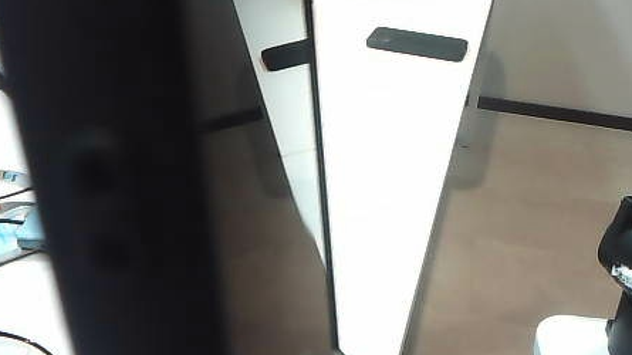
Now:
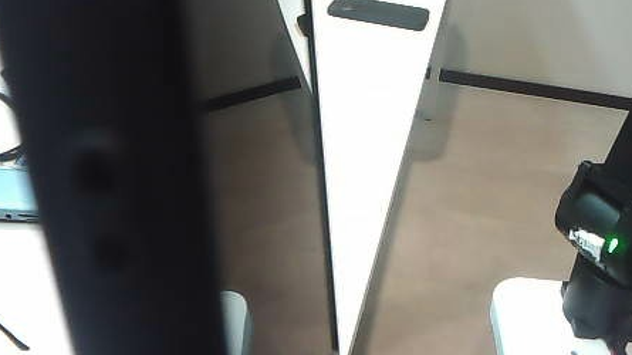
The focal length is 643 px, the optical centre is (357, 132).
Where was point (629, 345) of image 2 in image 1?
out of view
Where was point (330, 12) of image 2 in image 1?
[368, 44]
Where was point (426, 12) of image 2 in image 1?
[464, 42]
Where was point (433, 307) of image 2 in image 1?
[474, 339]
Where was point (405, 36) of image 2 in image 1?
[443, 67]
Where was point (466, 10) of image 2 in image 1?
[505, 38]
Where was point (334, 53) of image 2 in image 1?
[373, 85]
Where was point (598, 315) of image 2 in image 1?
out of view
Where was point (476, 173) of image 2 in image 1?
[517, 202]
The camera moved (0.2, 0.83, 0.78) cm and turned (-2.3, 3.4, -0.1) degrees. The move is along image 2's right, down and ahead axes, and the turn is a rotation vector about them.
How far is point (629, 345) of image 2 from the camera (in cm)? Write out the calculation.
In image 1: out of view, so can't triangulate
Estimated depth ≈ 52.7 cm
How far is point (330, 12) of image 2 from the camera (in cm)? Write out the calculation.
In image 1: (368, 44)
Lens distortion: small
With the camera's turn undone = (368, 44) rotated by (2.3, -3.4, 0.1) degrees = (330, 17)
Shift in y = 17 - 12 = 5 px, too small to triangulate
Estimated depth ≈ 107.0 cm
